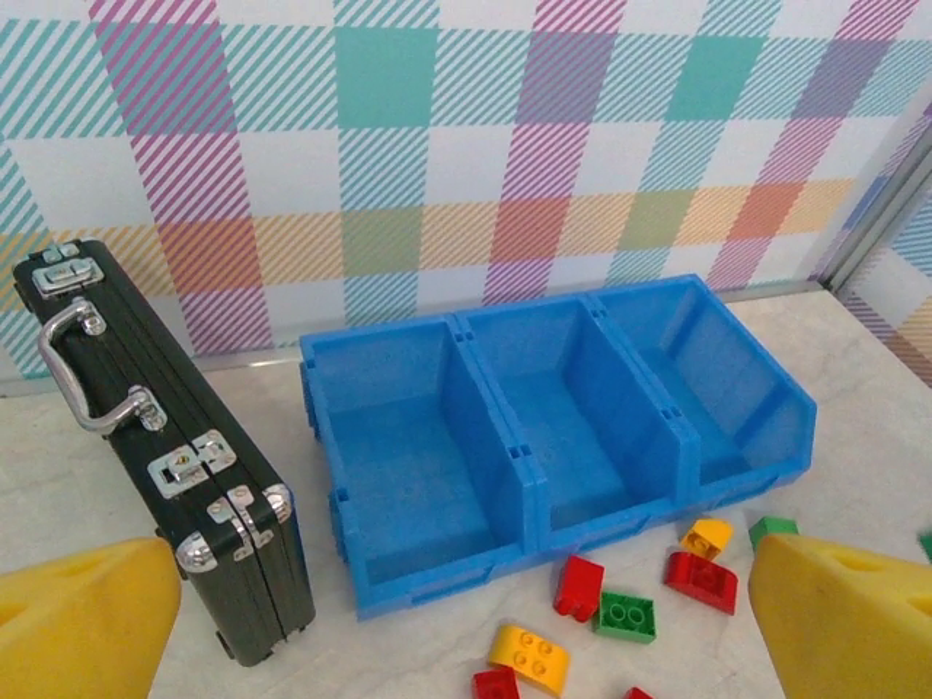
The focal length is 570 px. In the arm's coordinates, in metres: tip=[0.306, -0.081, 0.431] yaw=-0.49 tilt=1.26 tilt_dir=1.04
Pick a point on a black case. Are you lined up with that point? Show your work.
Black case: pixel (147, 453)
Spot straight below the gripper: below the image
Offset right in the image ≈ -0.152 m
Offset up in the image ≈ 0.148 m
Image right, in the arm's axes = (cos(yaw), sin(yaw)) = (cos(-0.49), sin(-0.49)) = (0.882, -0.471)
Image up, in the arm's axes = (-sin(yaw), cos(yaw)) = (0.471, 0.882)
Move = offset right × image right + offset up × image up = -0.152 × (0.882, -0.471) + 0.148 × (0.471, 0.882) = (-0.064, 0.202) m
New position = tip + move = (0.306, -0.081) + (-0.064, 0.202) = (0.242, 0.121) m
Length of the move = √((-0.064)² + 0.202²) = 0.212 m
Lined up (within 0.02 m)? 0.212 ≥ 0.02, so no
